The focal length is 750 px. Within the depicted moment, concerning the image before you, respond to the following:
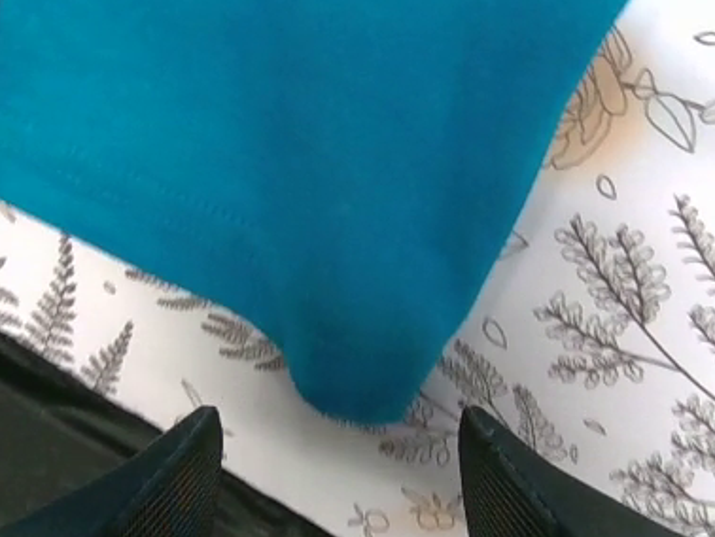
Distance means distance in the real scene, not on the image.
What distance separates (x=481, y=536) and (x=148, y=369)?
0.10m

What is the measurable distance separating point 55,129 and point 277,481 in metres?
0.10

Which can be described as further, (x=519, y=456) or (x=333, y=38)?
(x=333, y=38)

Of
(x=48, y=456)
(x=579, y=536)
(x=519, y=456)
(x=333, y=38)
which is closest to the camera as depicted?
(x=579, y=536)

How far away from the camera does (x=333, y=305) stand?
0.518 feet

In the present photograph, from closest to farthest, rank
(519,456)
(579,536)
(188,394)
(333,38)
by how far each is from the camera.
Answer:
(579,536), (519,456), (333,38), (188,394)

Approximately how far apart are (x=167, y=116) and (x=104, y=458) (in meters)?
0.10

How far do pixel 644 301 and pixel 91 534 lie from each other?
0.11m

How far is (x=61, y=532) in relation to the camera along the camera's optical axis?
0.272ft

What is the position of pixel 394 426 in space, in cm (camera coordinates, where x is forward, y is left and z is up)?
(16.9, -0.8, -3.7)

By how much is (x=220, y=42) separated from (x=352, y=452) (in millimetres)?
95

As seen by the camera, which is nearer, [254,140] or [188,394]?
[254,140]

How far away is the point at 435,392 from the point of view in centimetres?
16.4

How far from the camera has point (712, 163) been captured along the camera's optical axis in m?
0.14

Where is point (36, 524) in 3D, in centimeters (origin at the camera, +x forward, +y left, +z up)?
(8.7, 3.9, -3.1)

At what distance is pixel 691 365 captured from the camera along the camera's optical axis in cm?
14.7

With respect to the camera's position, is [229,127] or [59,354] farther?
[59,354]

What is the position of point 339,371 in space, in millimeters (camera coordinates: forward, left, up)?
(162, 4, -23)

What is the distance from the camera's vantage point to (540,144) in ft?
0.46

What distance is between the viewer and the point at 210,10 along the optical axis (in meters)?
0.15

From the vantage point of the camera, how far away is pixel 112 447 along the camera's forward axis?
196 millimetres

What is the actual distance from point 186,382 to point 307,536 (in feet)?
0.17

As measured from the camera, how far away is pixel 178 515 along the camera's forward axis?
0.366 feet
